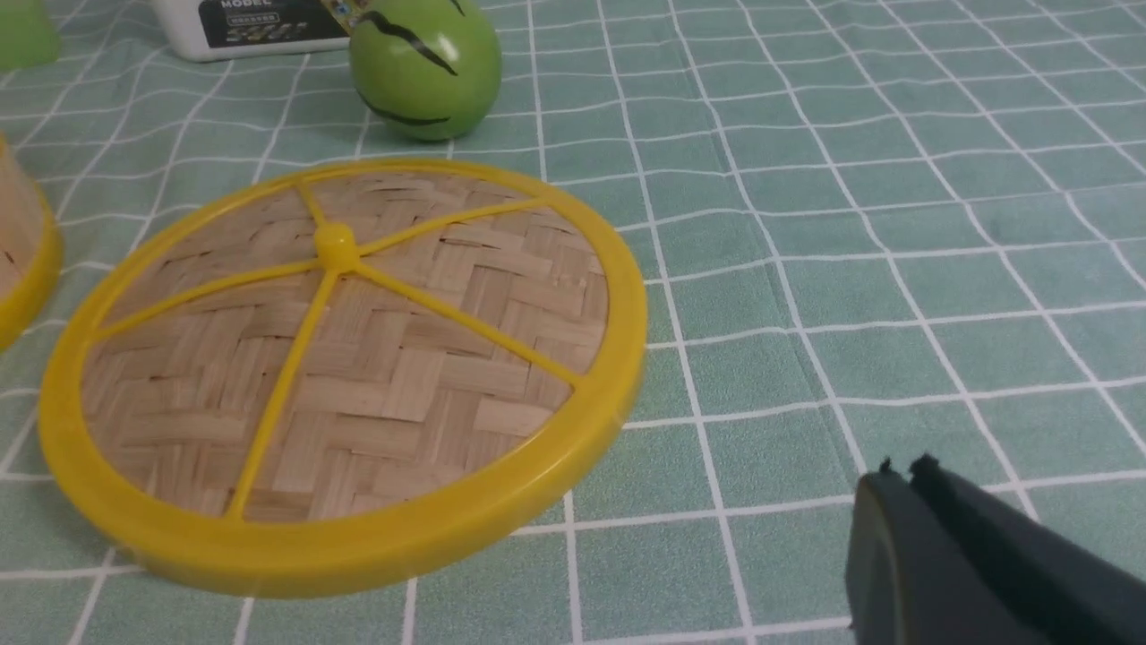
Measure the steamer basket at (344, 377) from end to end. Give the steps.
Actual size ≈ 20.7 cm
Opposite edges: (43, 445), (644, 312)
Size in the image = √((644 − 43)² + (445 − 312)²) = 616 px
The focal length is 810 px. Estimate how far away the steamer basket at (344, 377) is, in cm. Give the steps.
Depth = focal length × actual size / size in the image = 810 × 20.7 / 616 = 27.2 cm
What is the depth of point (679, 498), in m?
0.26
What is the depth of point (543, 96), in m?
0.47
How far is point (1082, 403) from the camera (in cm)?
28.2
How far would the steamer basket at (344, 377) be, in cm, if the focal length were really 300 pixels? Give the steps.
Depth = focal length × actual size / size in the image = 300 × 20.7 / 616 = 10.1 cm
